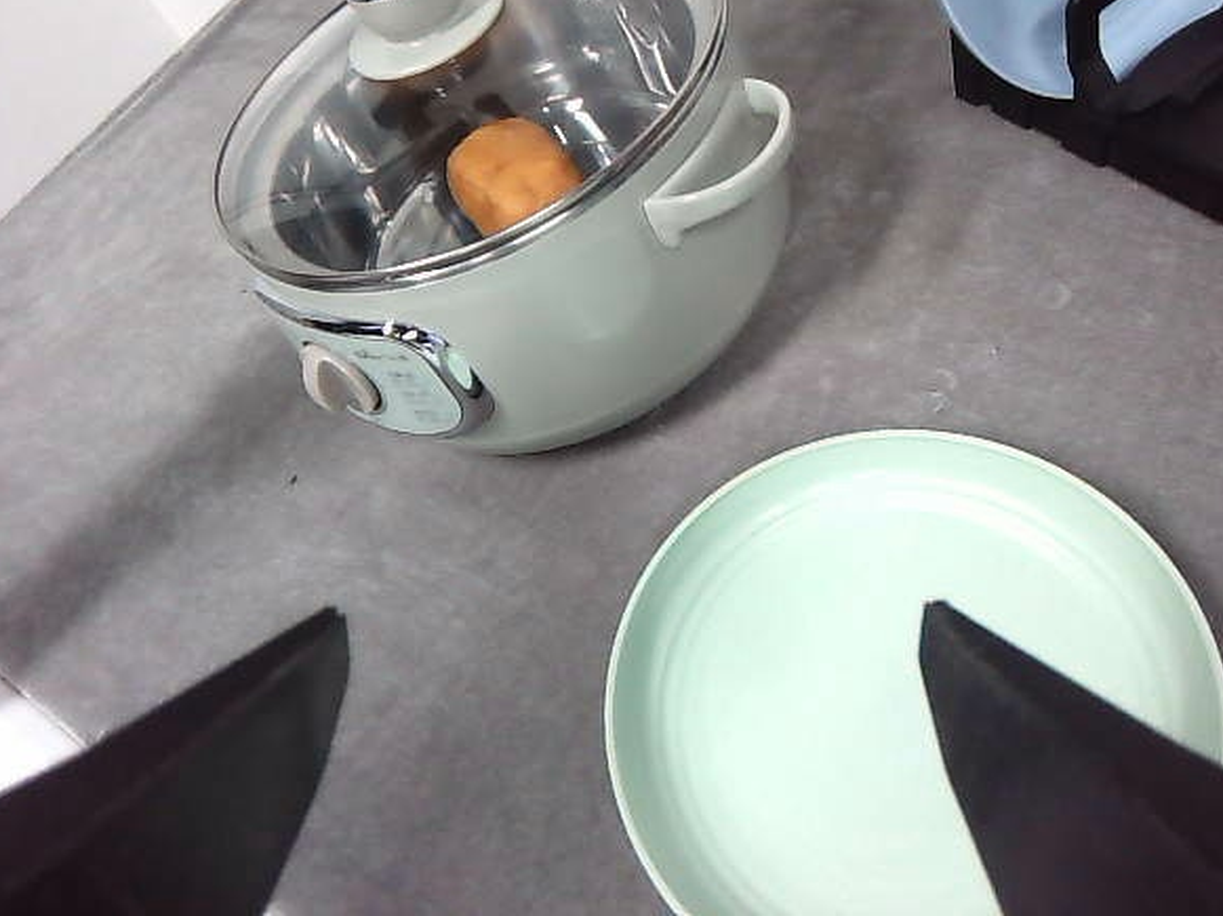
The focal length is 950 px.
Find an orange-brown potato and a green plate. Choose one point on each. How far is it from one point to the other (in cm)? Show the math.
Orange-brown potato: pixel (512, 169), depth ≈ 43.2 cm
Green plate: pixel (773, 752), depth ≈ 33.7 cm
Offset across the image ≈ 25.2 cm
Depth offset = 43.2 - 33.7 = 9.5 cm
Distance = sqrt(offset across the image^2 + depth offset^2) = sqrt(25.2^2 + 9.5^2) = 26.9 cm
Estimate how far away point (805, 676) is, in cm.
34.9
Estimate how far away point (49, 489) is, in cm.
56.4
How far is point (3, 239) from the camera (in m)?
0.77
